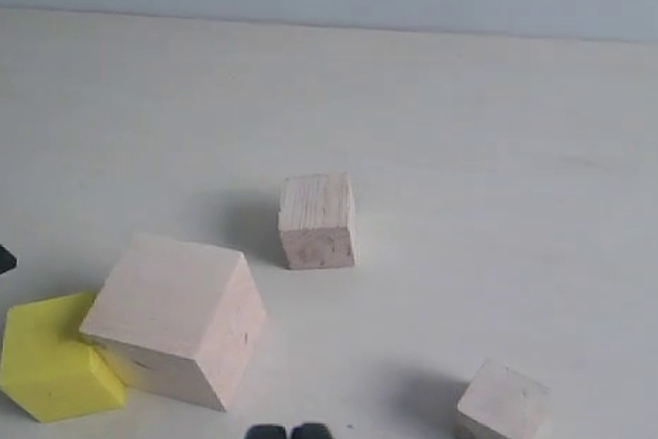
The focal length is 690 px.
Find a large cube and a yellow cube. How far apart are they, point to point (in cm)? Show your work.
Large cube: at (177, 316), depth ≈ 41.6 cm
Yellow cube: at (54, 374), depth ≈ 43.4 cm
Gap across the image ≈ 8.7 cm
Depth gap = 43.4 - 41.6 = 1.8 cm
Total distance = sqrt(gap across the image^2 + depth gap^2) = sqrt(8.7^2 + 1.8^2) = 8.9 cm
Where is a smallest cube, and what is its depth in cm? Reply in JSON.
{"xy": [503, 408], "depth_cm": 38.8}
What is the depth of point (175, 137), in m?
0.62
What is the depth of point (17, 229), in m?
0.60
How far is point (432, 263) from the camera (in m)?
0.50
